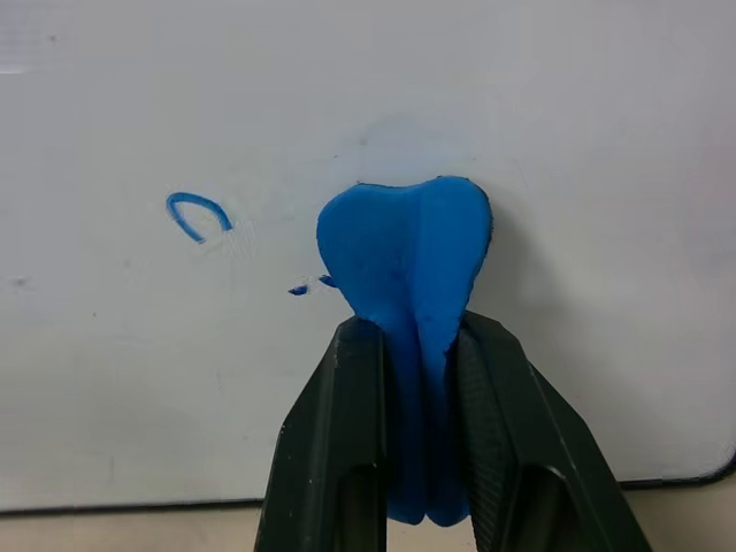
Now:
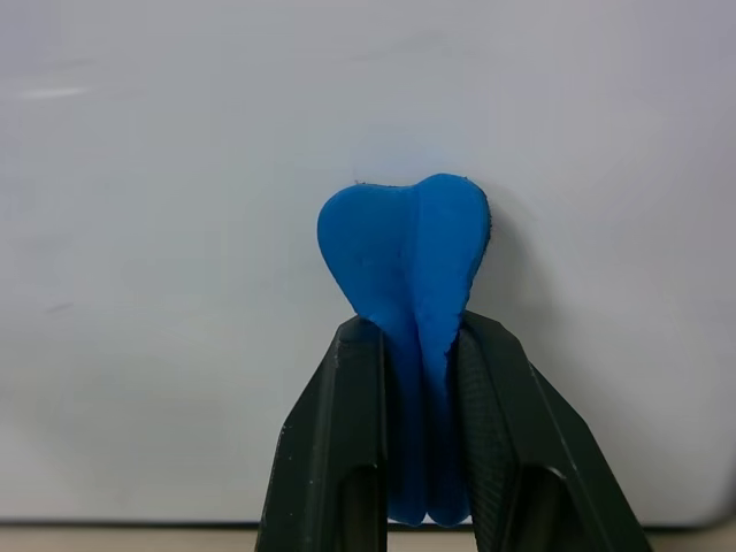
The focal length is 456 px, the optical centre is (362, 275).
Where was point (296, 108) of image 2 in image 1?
out of view
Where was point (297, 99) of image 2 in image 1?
out of view
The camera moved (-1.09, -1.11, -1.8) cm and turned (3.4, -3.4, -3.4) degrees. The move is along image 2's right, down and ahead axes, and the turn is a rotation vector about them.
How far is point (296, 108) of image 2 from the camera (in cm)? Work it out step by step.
Match in image 1: out of view, so can't triangulate
Depth by eye: about 10.5 cm
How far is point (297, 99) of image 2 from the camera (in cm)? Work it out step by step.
Match in image 1: out of view, so can't triangulate
Depth by eye: about 10.4 cm
